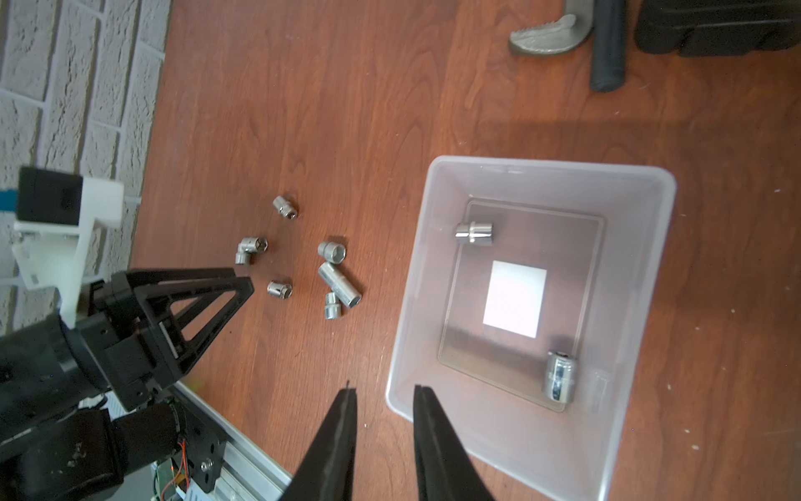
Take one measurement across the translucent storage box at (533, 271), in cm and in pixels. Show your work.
Real span: about 14.5 cm
Edges: (494, 467), (556, 161)
Span in the image = sqrt((556 - 494)^2 + (467 - 161)^2) = 312 px
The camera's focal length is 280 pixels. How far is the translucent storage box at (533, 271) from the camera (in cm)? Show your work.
Depth = focal length * real span / span in the image = 280 * 14.5 / 312 = 13.0 cm
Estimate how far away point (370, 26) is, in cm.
28.8
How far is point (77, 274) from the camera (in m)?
0.186
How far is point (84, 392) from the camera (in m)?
0.190
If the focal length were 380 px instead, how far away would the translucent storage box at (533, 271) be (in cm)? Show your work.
Depth = focal length * real span / span in the image = 380 * 14.5 / 312 = 17.7 cm
